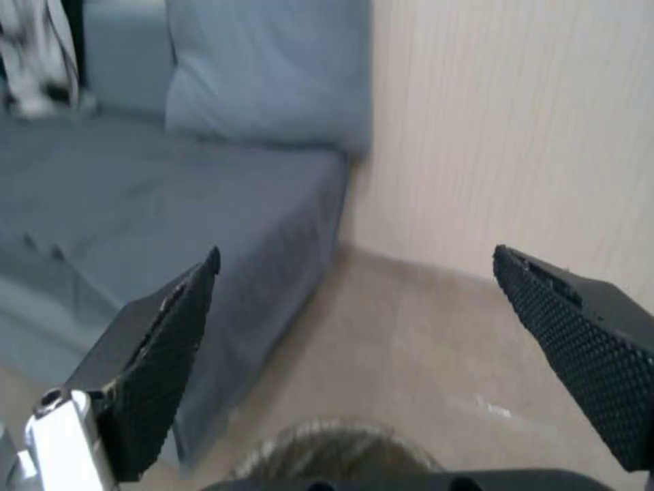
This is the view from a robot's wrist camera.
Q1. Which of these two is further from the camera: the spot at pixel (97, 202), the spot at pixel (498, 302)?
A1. the spot at pixel (498, 302)

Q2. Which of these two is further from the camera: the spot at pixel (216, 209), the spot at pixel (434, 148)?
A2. the spot at pixel (434, 148)

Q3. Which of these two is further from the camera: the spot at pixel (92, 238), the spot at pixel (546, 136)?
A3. the spot at pixel (546, 136)

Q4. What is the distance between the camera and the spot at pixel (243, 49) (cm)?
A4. 94.5 cm

